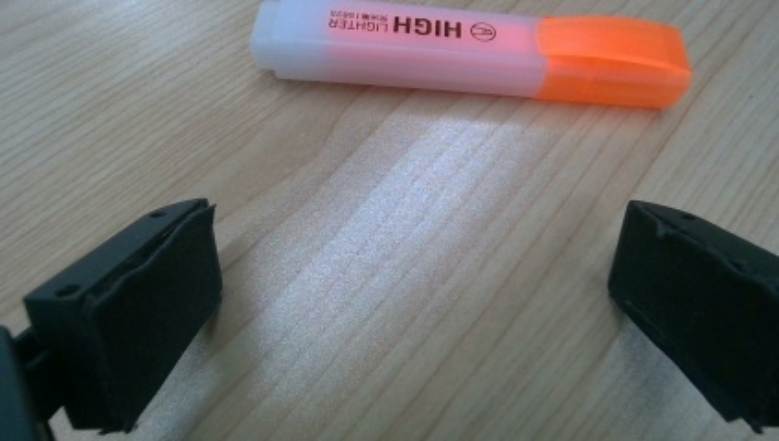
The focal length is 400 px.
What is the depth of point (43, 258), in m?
0.095
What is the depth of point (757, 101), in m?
0.118
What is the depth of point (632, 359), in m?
0.089
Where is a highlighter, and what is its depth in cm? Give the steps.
Pixel: (588, 59)
Edge pixels: (252, 34), (690, 66)
Size in the image = √((690 − 252)² + (66 − 34)²) = 439 px
True size ≈ 11.8 cm
Distance = focal length × true size / size in the image = 400 × 11.8 / 439 = 10.8 cm
